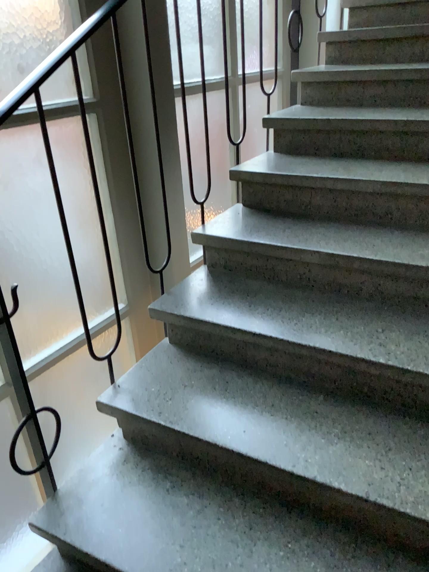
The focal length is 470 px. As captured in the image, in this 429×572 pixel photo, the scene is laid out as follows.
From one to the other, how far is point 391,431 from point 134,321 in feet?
4.47

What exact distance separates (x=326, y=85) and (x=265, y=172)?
0.70m

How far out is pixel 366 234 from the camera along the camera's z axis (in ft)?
5.47

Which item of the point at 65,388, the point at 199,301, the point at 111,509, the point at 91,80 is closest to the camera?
the point at 111,509

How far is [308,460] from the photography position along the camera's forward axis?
1.17m

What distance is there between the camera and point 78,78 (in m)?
1.19

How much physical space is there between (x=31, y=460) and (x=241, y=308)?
31.9 inches

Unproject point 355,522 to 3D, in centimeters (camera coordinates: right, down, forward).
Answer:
(35, 60, 117)

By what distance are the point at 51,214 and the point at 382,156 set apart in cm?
130

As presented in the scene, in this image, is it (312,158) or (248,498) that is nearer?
(248,498)

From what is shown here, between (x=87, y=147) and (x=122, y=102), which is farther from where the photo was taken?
(x=122, y=102)

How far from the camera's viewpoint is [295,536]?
1160mm

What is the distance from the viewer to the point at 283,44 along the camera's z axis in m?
2.32

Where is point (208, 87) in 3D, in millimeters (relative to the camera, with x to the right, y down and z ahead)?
(-26, -872, 2146)

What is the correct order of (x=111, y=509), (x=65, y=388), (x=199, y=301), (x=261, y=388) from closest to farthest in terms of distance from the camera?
(x=111, y=509) < (x=261, y=388) < (x=199, y=301) < (x=65, y=388)

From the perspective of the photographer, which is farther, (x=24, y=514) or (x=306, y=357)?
(x=24, y=514)

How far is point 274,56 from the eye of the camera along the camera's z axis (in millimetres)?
2324

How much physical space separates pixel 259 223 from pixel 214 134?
885 millimetres

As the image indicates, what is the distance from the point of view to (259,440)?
124 centimetres

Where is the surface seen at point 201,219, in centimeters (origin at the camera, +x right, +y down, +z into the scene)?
(-5, -25, 197)

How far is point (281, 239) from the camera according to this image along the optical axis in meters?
1.66

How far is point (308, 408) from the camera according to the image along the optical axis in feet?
4.38

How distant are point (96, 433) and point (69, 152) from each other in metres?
1.19
